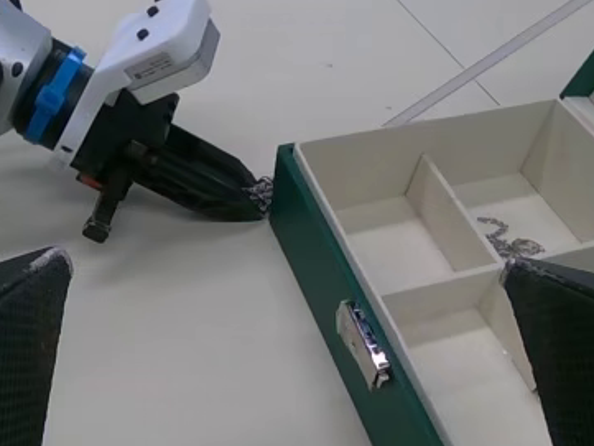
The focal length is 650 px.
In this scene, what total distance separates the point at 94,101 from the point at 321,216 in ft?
0.38

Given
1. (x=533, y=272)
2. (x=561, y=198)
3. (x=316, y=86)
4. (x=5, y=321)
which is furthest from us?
(x=316, y=86)

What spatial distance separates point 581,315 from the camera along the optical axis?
8.5 centimetres

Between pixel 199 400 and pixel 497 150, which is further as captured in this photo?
pixel 497 150

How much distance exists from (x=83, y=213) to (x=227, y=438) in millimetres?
148

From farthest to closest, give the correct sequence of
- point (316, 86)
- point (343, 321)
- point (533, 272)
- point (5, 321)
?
point (316, 86), point (343, 321), point (533, 272), point (5, 321)

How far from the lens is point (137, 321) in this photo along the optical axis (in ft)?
0.99

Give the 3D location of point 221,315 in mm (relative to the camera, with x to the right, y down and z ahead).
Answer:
(-38, 45, 312)

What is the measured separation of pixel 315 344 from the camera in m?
0.31

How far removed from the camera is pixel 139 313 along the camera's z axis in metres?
0.30

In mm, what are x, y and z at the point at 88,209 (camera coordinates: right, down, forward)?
(-115, -7, 344)

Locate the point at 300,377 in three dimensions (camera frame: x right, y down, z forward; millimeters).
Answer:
(1, 71, 296)

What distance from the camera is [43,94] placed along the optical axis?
0.944 ft

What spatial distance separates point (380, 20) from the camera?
20.15 inches

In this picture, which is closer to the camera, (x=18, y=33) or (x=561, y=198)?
(x=18, y=33)

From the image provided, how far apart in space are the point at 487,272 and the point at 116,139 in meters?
0.18

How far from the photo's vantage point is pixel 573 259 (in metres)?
0.32

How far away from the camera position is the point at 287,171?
308mm

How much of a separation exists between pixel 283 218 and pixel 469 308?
0.334 ft

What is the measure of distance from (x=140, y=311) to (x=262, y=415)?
7.8 centimetres

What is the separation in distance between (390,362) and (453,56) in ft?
1.01

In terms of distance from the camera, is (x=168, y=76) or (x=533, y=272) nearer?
(x=533, y=272)

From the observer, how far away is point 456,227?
332mm
